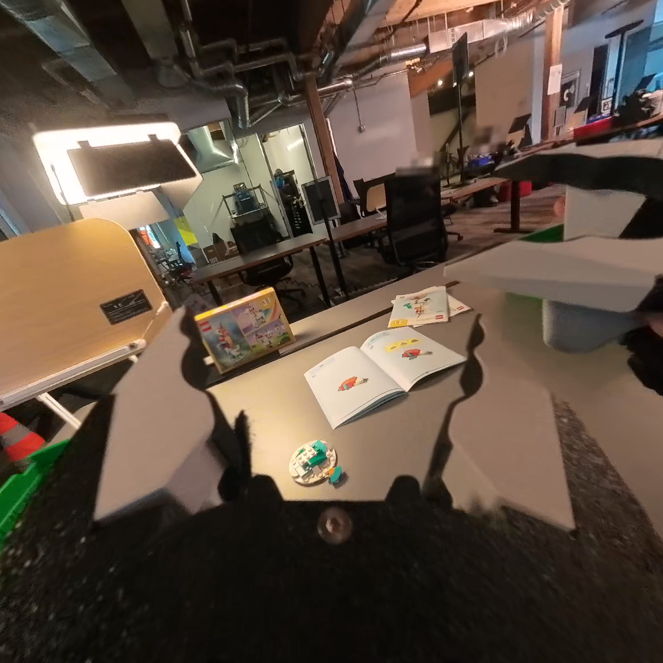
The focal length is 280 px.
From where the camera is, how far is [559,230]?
60.5 cm

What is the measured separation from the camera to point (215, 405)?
0.079 meters

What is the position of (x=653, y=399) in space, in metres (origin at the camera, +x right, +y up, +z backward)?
(0.364, -0.077, -0.315)

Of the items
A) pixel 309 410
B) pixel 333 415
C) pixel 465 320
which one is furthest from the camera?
pixel 465 320

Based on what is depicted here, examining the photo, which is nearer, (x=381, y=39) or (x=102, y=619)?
(x=102, y=619)

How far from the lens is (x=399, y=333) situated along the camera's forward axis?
0.577 meters

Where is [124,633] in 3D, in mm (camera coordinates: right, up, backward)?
(-29, -42, -38)

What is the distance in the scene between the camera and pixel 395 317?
0.659 metres

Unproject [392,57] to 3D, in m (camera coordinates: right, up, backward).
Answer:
(1.061, 4.751, -4.817)

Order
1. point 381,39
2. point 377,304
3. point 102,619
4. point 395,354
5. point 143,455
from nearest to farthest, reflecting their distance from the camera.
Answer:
point 102,619 < point 143,455 < point 395,354 < point 377,304 < point 381,39

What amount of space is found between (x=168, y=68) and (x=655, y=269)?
510.8 cm

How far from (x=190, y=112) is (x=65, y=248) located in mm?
5005

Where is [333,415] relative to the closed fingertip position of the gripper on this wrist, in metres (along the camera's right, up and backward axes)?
(0.002, -0.146, -0.281)

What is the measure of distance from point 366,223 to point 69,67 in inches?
146.46

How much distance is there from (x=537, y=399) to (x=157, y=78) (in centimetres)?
562.8

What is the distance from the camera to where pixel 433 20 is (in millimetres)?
4858

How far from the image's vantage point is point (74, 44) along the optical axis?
7.957 feet

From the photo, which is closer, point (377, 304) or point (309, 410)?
point (309, 410)

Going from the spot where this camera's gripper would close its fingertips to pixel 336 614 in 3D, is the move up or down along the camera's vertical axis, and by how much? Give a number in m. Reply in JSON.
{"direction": "down", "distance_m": 0.056}

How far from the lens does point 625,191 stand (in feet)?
0.458

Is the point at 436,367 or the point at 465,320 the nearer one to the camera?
the point at 436,367

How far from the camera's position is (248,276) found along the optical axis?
3.119 m

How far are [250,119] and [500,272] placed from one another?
6273 millimetres

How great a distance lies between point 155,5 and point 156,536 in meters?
4.006

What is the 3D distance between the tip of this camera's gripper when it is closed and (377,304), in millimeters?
624

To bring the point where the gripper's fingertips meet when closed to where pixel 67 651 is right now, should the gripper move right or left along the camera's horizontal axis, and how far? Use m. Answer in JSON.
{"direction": "left", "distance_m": 0.037}

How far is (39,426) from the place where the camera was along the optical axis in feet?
5.643
